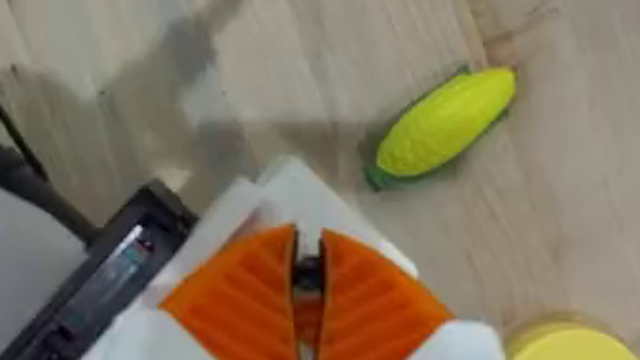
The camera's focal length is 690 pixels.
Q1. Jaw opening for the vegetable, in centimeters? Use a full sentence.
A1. A grasp on the vegetable requires a jaw opening of about 3.4 cm.

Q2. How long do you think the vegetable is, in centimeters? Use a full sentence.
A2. At its longest, the vegetable measures roughly 9.2 cm.

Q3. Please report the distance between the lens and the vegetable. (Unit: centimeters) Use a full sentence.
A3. From the viewpoint of this photo, the vegetable is 34.1 cm away.

